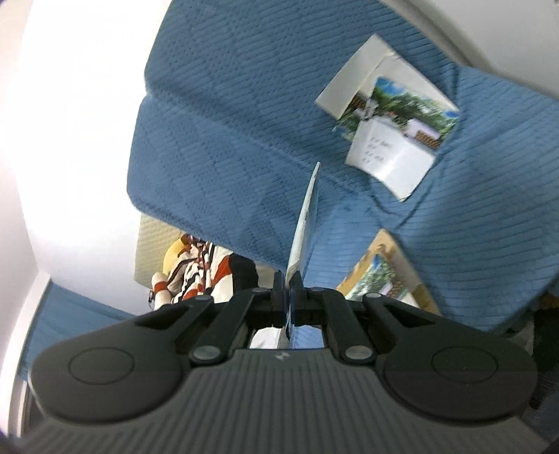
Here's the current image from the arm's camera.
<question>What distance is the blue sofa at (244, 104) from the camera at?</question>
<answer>Its depth is about 0.406 m.</answer>
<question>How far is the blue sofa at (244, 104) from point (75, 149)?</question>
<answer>Looks like 1.814 m.</answer>
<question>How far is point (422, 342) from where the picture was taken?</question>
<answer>Around 0.056 m.</answer>
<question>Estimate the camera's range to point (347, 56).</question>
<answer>0.365 m from the camera.</answer>
